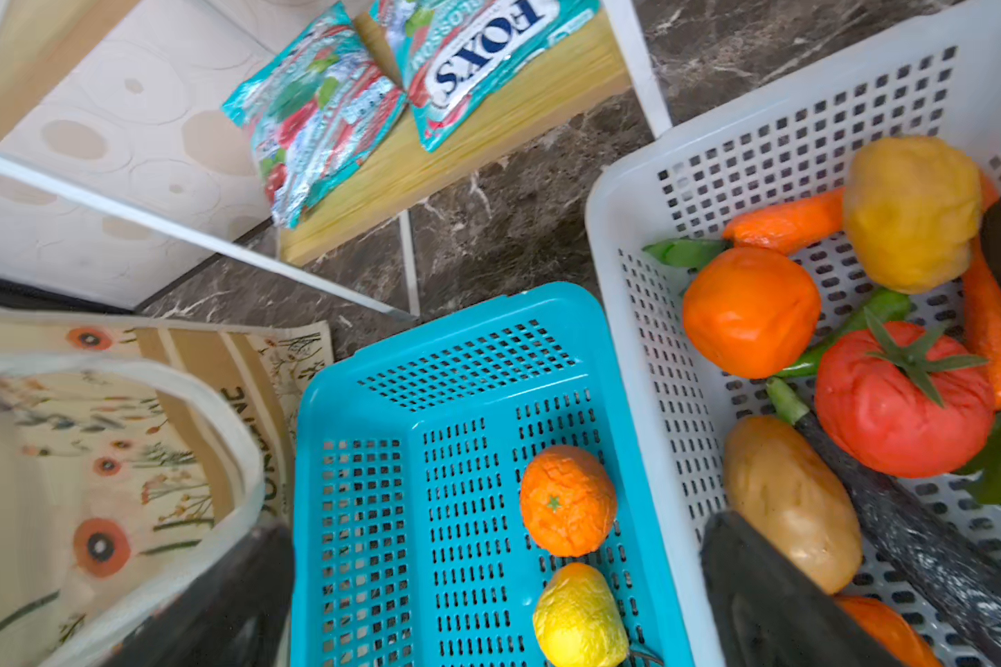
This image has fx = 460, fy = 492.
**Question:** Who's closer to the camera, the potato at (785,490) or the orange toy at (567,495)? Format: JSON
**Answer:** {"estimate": "potato"}

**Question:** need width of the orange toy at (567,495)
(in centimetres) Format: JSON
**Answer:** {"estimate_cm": 6.4}

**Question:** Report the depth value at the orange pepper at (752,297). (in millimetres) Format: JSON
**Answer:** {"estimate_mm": 271}

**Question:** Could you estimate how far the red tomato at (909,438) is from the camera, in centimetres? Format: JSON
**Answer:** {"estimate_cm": 22.5}

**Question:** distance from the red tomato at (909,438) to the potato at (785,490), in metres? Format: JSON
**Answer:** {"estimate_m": 0.062}

